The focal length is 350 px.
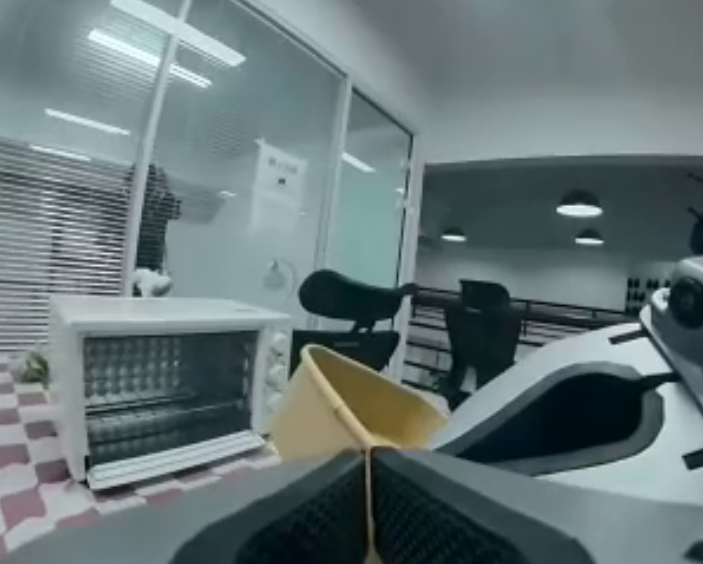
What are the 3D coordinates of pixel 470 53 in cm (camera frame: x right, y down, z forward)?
(99.6, -191.0, 256.2)

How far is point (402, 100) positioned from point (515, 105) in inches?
33.62

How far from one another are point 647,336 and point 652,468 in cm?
6.5

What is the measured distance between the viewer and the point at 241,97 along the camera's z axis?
148.5cm

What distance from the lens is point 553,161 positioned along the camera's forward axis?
7.291 feet

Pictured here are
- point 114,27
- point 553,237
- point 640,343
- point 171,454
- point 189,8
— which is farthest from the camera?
point 553,237

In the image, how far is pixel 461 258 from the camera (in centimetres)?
526.2

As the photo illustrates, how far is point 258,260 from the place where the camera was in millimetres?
1700

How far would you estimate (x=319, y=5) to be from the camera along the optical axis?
5.698ft

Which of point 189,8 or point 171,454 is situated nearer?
point 171,454

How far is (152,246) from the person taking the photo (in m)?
1.278

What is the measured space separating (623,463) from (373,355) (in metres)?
1.066

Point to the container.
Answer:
(343, 395)

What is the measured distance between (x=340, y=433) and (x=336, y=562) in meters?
0.048

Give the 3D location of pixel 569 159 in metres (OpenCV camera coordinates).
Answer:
(1.494, -0.830, 2.127)

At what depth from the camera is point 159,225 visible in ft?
4.221

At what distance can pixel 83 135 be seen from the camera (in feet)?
3.352

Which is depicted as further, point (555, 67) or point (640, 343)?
point (555, 67)
